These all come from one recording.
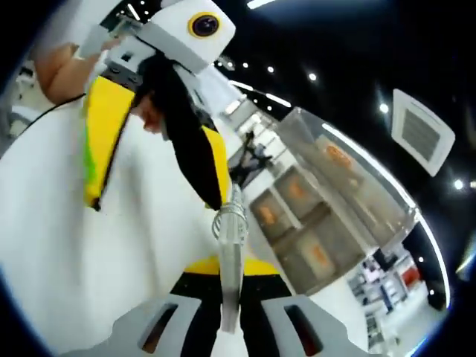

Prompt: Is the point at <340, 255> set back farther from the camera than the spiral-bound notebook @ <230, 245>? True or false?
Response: True.

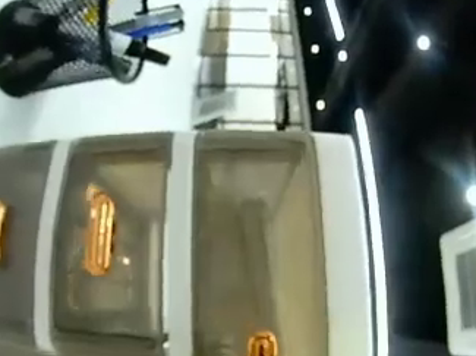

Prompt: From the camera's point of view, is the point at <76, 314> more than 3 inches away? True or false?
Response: True.

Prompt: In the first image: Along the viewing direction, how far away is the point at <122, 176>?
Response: 5.7 inches.

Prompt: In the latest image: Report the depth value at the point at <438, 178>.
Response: 93.8 inches.

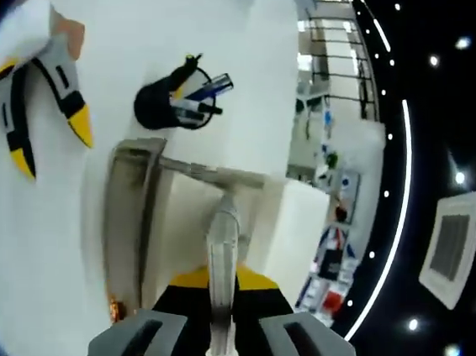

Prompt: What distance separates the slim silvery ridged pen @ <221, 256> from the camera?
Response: 2.4 inches.

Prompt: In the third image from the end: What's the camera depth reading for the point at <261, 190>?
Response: 23.1 inches.

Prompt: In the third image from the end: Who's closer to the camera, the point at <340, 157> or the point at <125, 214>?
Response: The point at <125, 214>.

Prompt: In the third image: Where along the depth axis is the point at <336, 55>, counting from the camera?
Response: 153.8 inches.

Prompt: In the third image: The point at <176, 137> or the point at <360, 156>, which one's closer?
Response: The point at <176, 137>.

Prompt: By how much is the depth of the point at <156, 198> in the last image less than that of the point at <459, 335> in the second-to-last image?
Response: 58.0 inches.

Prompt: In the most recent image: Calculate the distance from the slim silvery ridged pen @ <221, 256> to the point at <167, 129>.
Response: 11.1 inches.

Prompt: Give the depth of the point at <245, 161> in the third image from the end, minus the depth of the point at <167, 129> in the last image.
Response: 2.6 inches.

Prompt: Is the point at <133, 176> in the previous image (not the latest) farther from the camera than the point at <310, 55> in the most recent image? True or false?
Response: False.

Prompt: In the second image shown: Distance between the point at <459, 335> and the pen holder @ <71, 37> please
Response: 99.0 inches.

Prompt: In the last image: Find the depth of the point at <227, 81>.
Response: 8.7 inches.

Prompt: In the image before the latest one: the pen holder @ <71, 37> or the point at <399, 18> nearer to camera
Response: The pen holder @ <71, 37>.

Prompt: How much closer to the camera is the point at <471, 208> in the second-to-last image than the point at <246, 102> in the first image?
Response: 136.4 inches.

